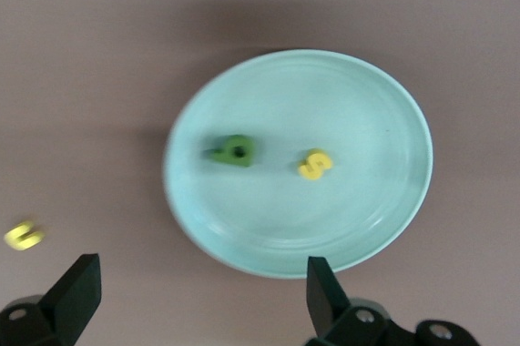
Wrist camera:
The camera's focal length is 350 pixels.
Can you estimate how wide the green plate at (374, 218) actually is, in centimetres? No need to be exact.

20 centimetres

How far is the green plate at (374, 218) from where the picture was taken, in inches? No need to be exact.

11 inches

